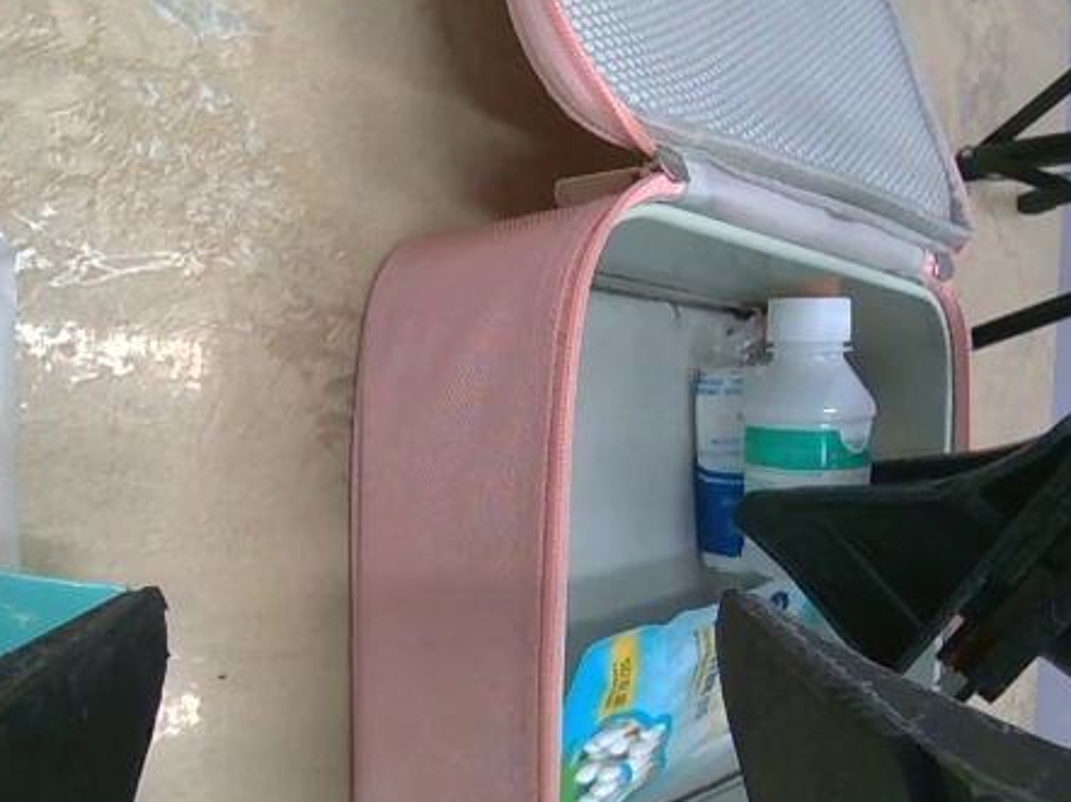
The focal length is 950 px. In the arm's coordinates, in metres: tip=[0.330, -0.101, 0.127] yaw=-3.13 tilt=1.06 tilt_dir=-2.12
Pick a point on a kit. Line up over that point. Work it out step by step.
Kit: at (703, 13)
Where the gripper would land: (132, 546)
Error right in the image ≈ 0.149 m
Error up in the image ≈ 0.155 m
Image right, in the arm's axes = (cos(yaw), sin(yaw)) = (cos(-3.13), sin(-3.13)) = (-1.000, -0.012)
Image up, in the arm's axes = (-sin(yaw), cos(yaw)) = (0.012, -1.000)
Move = error right · image right + error up · image up = 0.149 · (-1.000, -0.012) + 0.155 · (0.012, -1.000) = (-0.147, -0.157) m
Goal = tip + move = (0.330, -0.101) + (-0.147, -0.157) = (0.183, -0.258) m
Distance to move = √((-0.147)² + (-0.157)²) = 0.215 m
Lined up to begin with (within 0.02 m)? 0.215 ≥ 0.02, so no
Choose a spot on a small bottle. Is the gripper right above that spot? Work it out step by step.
Small bottle: at (730, 352)
Where the gripper would land: (132, 546)
Error right in the image ≈ 0.229 m
Error up in the image ≈ 0.060 m
Image right, in the arm's axes = (cos(yaw), sin(yaw)) = (cos(-3.13), sin(-3.13)) = (-1.000, -0.012)
Image up, in the arm's axes = (-sin(yaw), cos(yaw)) = (0.012, -1.000)
Move = error right · image right + error up · image up = 0.229 · (-1.000, -0.012) + 0.060 · (0.012, -1.000) = (-0.228, -0.063) m
Goal = tip + move = (0.330, -0.101) + (-0.228, -0.063) = (0.102, -0.164) m
Distance to move = √((-0.228)² + (-0.063)²) = 0.237 m
Lined up (within 0.02 m)? 0.237 ≥ 0.02, so no
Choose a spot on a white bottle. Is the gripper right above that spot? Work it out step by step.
White bottle: at (810, 408)
Where the gripper would land: (132, 546)
Error right in the image ≈ 0.216 m
Error up in the image ≈ 0.037 m
Image right, in the arm's axes = (cos(yaw), sin(yaw)) = (cos(-3.13), sin(-3.13)) = (-1.000, -0.012)
Image up, in the arm's axes = (-sin(yaw), cos(yaw)) = (0.012, -1.000)
Move = error right · image right + error up · image up = 0.216 · (-1.000, -0.012) + 0.037 · (0.012, -1.000) = (-0.216, -0.040) m
Goal = tip + move = (0.330, -0.101) + (-0.216, -0.040) = (0.114, -0.141) m
Distance to move = √((-0.216)² + (-0.040)²) = 0.220 m
Lined up (within 0.02 m)? 0.220 ≥ 0.02, so no
